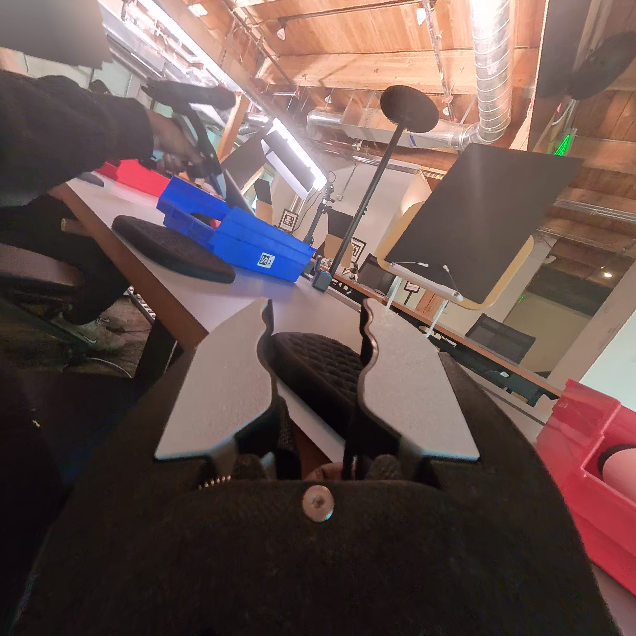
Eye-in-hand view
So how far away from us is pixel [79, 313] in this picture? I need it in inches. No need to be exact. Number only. 42
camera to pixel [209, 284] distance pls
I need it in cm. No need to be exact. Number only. 35
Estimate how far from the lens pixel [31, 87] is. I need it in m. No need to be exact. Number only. 0.28
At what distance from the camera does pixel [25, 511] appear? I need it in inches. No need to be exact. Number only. 6
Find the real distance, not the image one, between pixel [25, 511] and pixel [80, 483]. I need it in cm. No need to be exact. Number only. 15
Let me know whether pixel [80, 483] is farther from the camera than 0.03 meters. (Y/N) Y
